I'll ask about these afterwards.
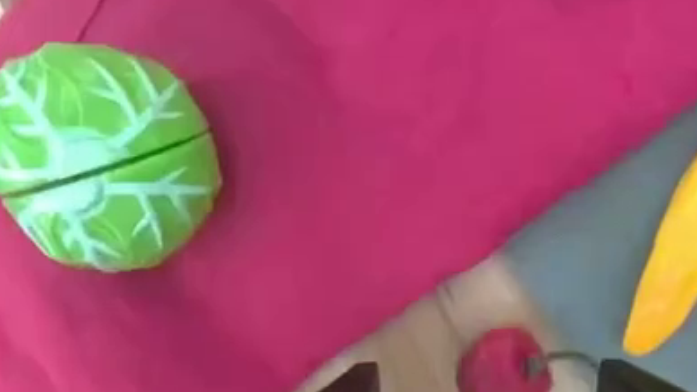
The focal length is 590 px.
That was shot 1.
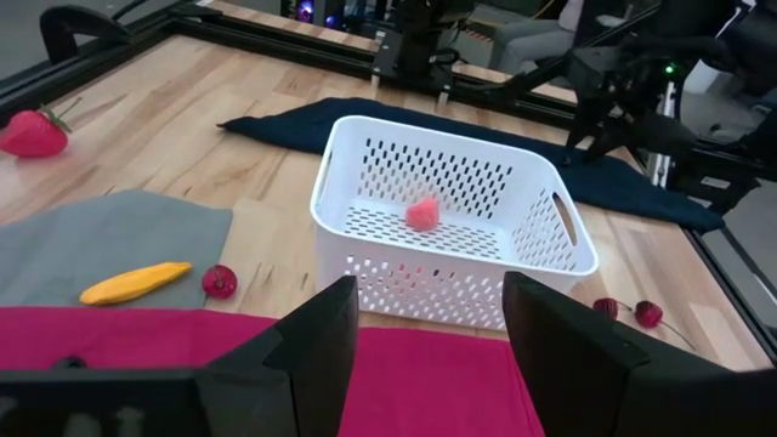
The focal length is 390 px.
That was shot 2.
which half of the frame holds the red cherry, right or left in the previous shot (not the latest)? Right.
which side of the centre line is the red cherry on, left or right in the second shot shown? Left.
